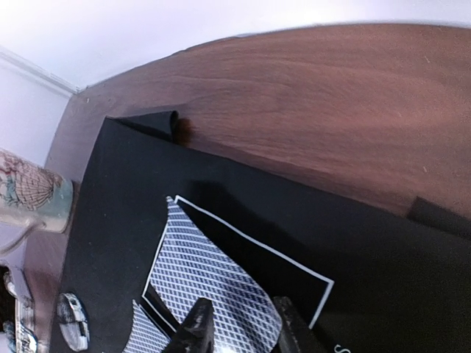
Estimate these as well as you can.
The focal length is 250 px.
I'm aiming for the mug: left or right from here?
left
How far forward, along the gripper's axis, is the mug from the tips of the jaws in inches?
5.2
